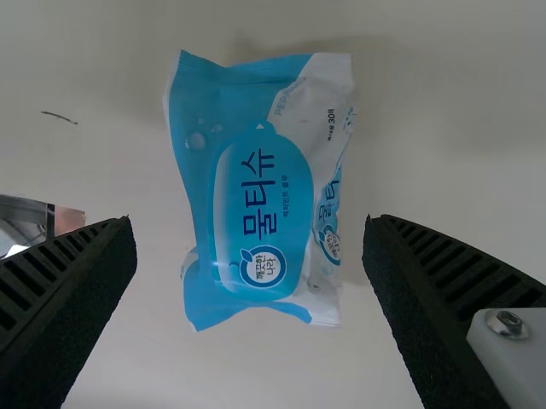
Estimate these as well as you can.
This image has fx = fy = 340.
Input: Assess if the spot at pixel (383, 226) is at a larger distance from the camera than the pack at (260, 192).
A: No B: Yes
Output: A
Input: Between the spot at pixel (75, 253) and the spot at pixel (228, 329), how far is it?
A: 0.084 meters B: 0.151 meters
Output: B
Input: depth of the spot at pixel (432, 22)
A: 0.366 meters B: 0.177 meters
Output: B
